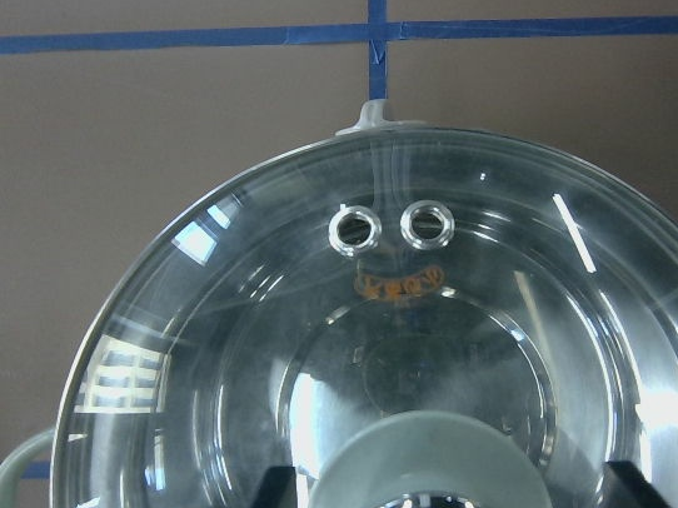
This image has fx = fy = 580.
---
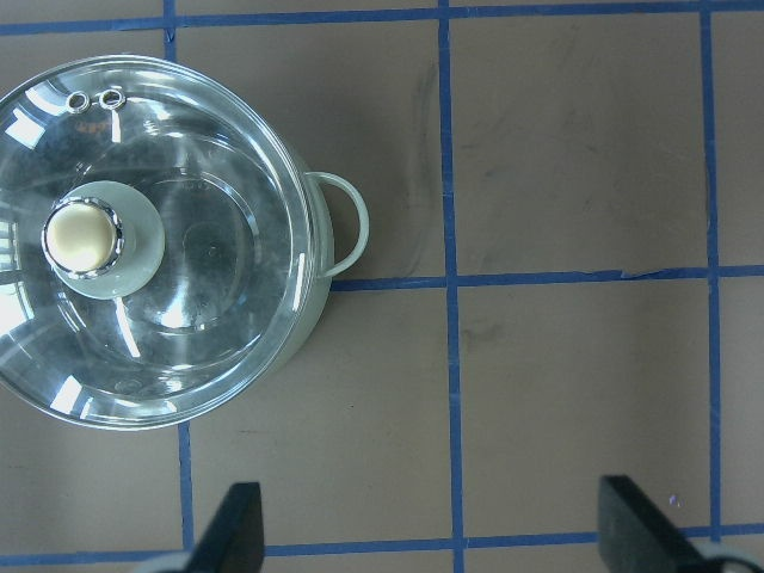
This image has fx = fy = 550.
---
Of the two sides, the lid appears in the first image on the right.
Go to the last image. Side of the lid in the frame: left.
